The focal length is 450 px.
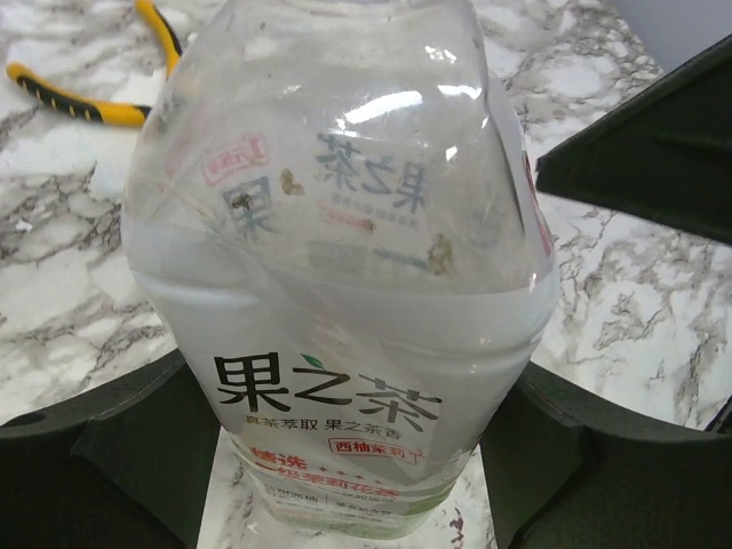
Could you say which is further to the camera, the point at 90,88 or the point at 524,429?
the point at 90,88

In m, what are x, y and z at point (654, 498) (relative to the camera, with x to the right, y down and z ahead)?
(0.035, 0.027, 0.055)

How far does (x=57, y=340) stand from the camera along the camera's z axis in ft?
0.840

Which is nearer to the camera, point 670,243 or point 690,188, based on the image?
point 690,188

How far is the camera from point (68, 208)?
279 millimetres

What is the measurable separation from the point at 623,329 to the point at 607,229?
0.317ft

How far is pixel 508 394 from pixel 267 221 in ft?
0.219

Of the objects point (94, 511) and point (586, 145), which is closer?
point (94, 511)

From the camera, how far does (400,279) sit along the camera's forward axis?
6.9 centimetres

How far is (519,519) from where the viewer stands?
0.098 metres

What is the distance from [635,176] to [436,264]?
0.312ft

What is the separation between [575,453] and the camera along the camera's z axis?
71mm

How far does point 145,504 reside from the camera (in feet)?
0.283

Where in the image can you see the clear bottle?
(343, 286)

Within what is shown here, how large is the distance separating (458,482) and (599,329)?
183 millimetres

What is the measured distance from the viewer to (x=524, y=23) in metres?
0.476

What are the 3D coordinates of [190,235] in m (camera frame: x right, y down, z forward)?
(-0.029, -0.007, 0.072)

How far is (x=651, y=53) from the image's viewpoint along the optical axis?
0.552m
